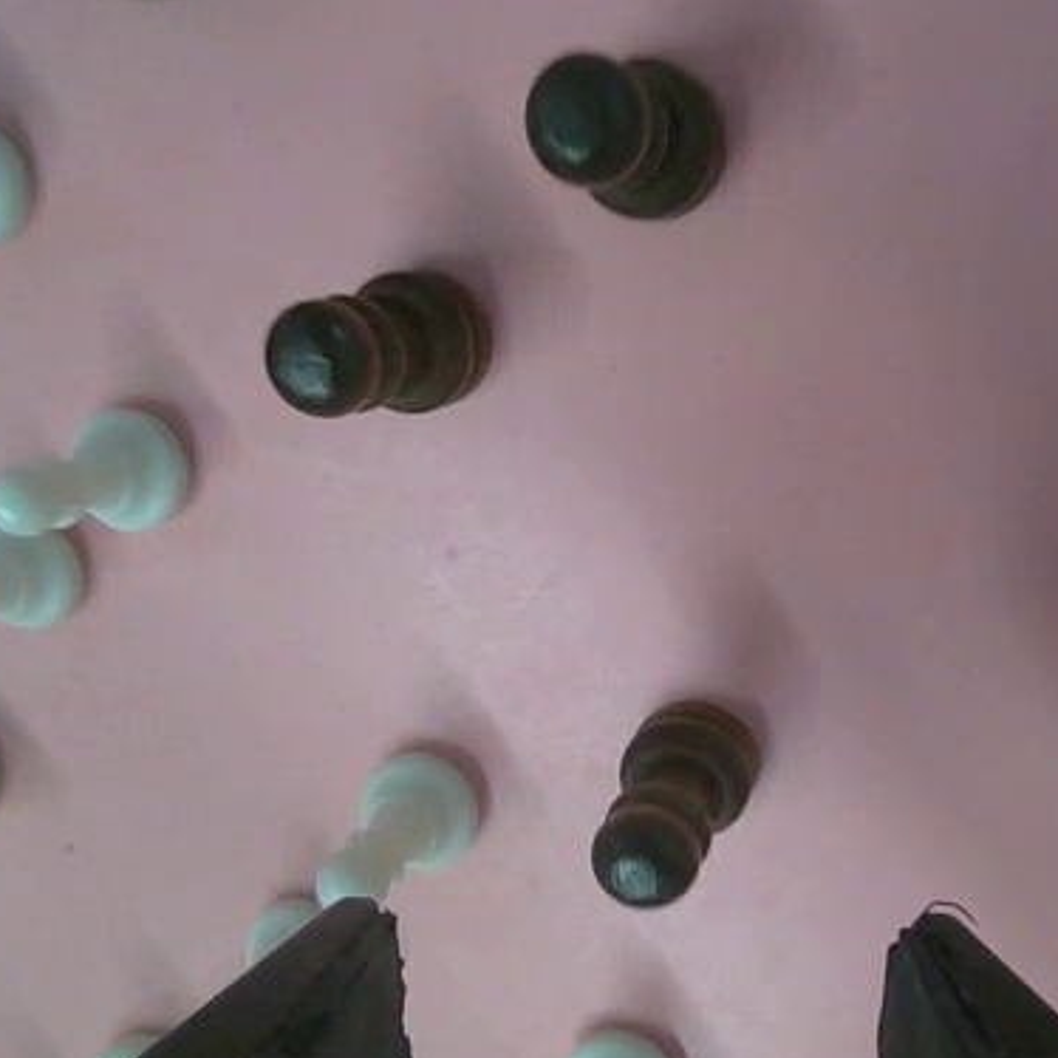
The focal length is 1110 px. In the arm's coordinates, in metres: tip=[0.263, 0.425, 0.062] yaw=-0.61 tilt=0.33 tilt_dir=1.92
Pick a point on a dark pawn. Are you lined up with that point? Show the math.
Dark pawn: pixel (629, 131)
Spot straight below the gripper: (702, 864)
Offset right in the picture ≈ -0.007 m
Offset up in the picture ≈ 0.069 m
Picture right, in the arm's axes = (cos(yaw), sin(yaw)) = (cos(-0.61), sin(-0.61)) = (0.820, -0.573)
Picture up, in the arm's axes = (-sin(yaw), cos(yaw)) = (0.573, 0.820)
Move = offset right · picture right + offset up · picture up = -0.007 · (0.820, -0.573) + 0.069 · (0.573, 0.820) = (0.034, 0.061) m
Target = tip + move = (0.263, 0.425) + (0.034, 0.061) = (0.297, 0.486) m
Length of the move = √(0.034² + 0.061²) = 0.070 m
Lined up (within 0.02 m)? 0.070 ≥ 0.02, so no
